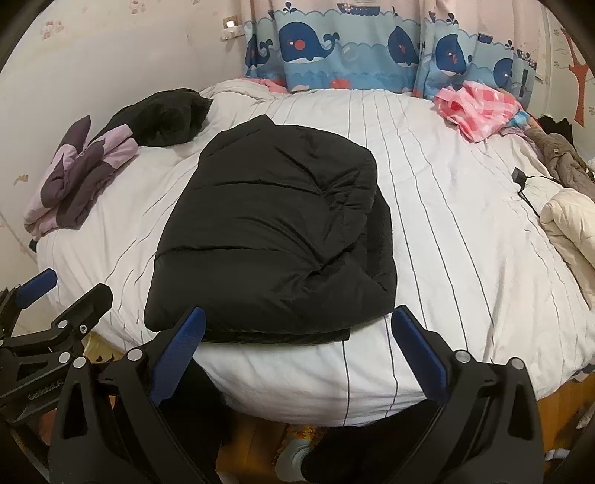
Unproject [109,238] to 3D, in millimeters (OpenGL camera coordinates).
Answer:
(-421, 12, -394)

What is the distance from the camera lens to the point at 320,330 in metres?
0.212

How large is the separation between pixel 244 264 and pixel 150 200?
1.588 feet

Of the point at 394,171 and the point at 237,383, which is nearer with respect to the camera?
the point at 237,383

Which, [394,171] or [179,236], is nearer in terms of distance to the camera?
[179,236]

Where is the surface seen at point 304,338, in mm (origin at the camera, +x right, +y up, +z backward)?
(10, -109, -251)

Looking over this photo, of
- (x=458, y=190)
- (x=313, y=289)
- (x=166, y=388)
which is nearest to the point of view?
(x=166, y=388)

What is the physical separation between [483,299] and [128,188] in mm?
799

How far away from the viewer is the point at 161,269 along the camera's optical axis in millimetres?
217

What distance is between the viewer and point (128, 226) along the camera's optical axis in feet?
1.448

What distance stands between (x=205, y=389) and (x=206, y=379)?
0.014 meters

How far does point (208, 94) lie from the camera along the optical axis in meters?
0.865

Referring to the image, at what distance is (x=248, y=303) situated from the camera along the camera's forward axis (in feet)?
0.615

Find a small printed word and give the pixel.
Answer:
(40, 392)

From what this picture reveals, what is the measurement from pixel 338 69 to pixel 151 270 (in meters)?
1.147

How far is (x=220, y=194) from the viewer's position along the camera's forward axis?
0.268 m

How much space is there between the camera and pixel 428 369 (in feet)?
0.222

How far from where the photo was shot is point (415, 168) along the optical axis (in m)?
0.496
